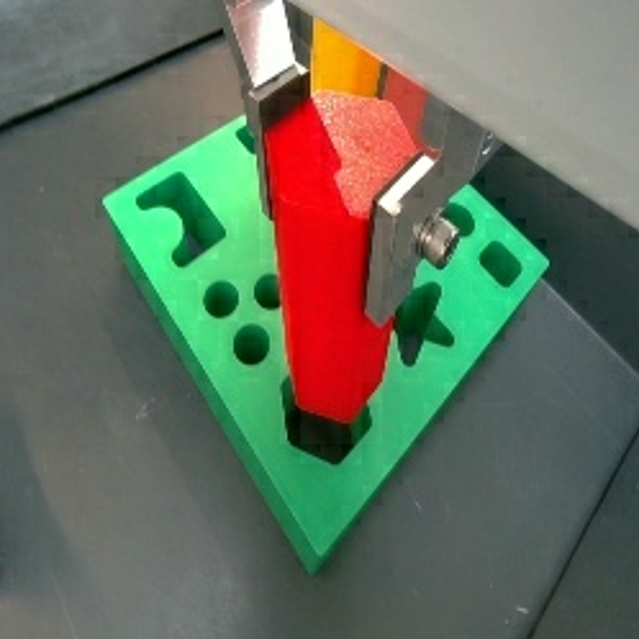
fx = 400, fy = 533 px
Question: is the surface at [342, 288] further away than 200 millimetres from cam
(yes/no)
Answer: no

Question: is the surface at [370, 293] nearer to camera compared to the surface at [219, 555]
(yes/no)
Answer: yes

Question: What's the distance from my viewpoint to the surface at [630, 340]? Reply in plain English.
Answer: From the viewpoint of this photo, the surface at [630, 340] is 319 millimetres away.

